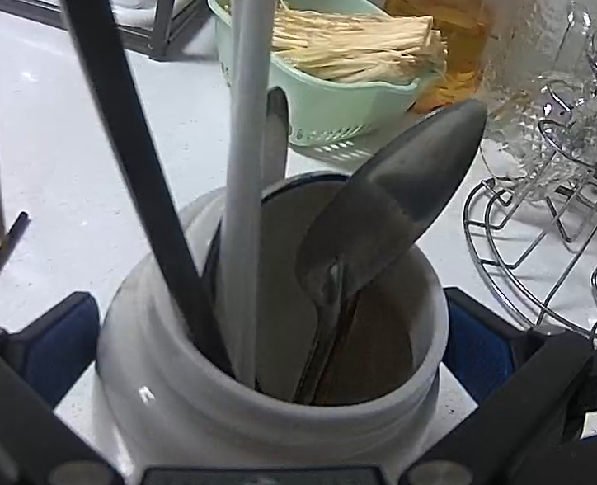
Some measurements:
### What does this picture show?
It shows a metal spoon and other long utensils standing in a white pot on a light countertop, seen between the jaws of a gripper.

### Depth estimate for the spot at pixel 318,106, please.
34.3 centimeters

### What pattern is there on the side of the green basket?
It has rows of small holes or slots.

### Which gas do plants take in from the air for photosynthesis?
Carbon dioxide

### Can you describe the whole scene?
A white pot holding a metal spoon and other long, thin items stands on a light surface, with dark gripper jaws on either side of it. Behind it is a pale green basket with a bundle of thin, pale strips, next to something amber-coloured. A round metal wire rack and some clear, shiny material are on the right.

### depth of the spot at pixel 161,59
42.1 centimeters

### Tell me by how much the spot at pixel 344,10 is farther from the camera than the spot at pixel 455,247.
8.6 centimeters

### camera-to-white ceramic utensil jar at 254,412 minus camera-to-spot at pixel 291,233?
-2.2 centimeters

